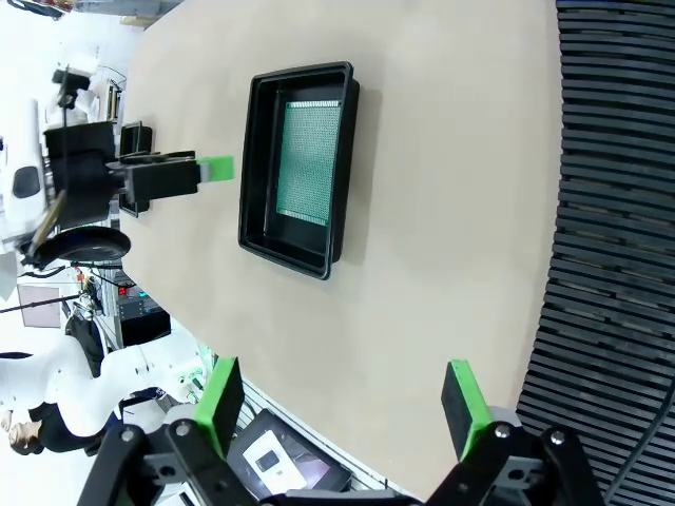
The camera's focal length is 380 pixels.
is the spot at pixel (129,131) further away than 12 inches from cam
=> yes
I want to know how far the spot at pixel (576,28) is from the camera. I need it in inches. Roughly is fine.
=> 7
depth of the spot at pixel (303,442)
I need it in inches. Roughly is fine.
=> 26
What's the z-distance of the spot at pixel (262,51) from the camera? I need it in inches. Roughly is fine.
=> 15
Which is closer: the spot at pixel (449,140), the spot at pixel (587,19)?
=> spot at pixel (587,19)
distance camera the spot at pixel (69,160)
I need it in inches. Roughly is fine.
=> 9
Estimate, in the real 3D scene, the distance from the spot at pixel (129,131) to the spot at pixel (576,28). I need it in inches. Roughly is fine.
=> 32
